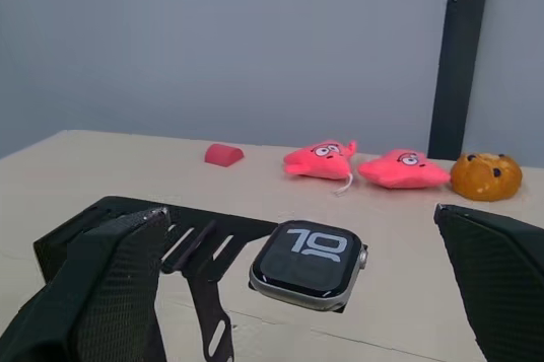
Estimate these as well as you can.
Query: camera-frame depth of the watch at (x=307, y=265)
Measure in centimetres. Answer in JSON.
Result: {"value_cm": 13.9}
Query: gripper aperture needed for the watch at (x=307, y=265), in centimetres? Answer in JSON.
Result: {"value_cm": 3.5}
